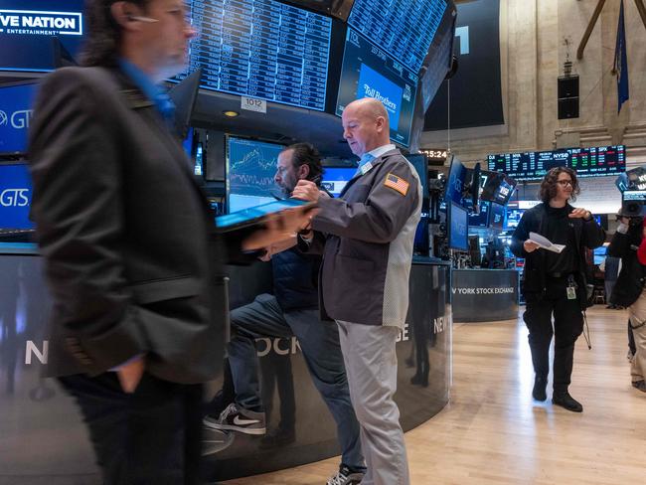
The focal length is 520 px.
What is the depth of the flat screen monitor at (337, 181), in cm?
480.9
